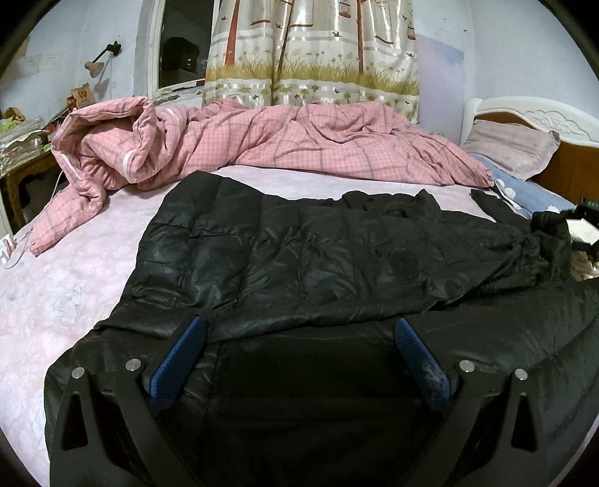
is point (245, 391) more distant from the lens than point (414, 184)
no
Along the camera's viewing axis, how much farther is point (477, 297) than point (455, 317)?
approximately 2 cm
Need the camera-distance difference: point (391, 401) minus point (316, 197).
approximately -33 cm
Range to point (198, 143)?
approximately 50 cm
